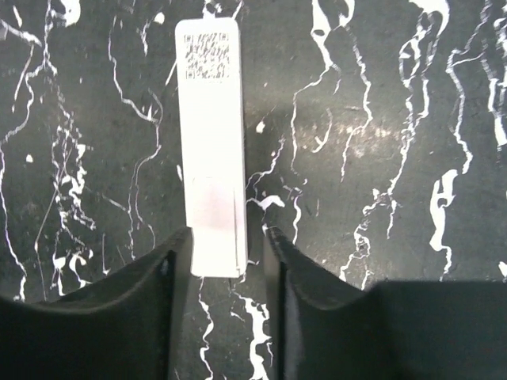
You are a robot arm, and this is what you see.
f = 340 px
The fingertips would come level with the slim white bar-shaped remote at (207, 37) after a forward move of 10.1 centimeters.
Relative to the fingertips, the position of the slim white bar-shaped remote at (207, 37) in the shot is higher.
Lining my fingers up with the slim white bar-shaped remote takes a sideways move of 1.1 centimeters left.
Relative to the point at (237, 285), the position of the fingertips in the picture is higher.
